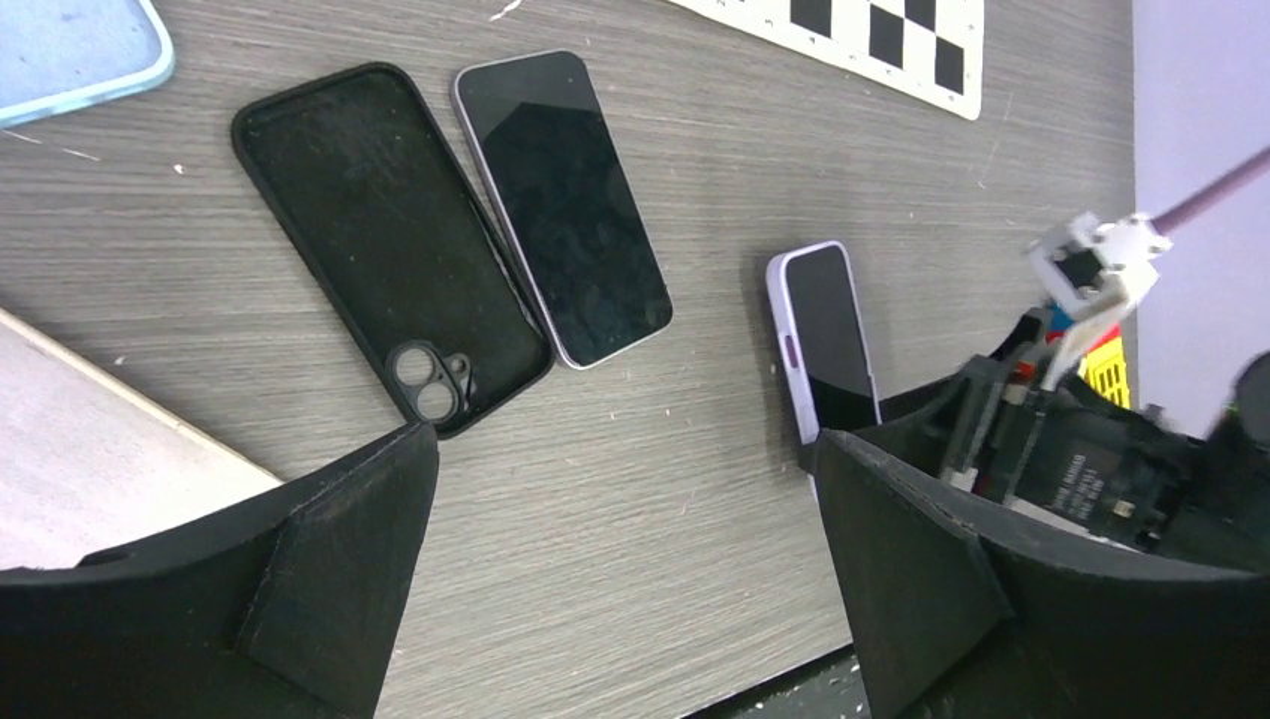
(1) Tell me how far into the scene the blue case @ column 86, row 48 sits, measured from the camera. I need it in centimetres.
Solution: It's roughly 21.9cm from the lens.
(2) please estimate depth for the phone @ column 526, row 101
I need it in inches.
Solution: Roughly 12.0in.
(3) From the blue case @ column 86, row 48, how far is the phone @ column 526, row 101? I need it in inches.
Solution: 6.4in
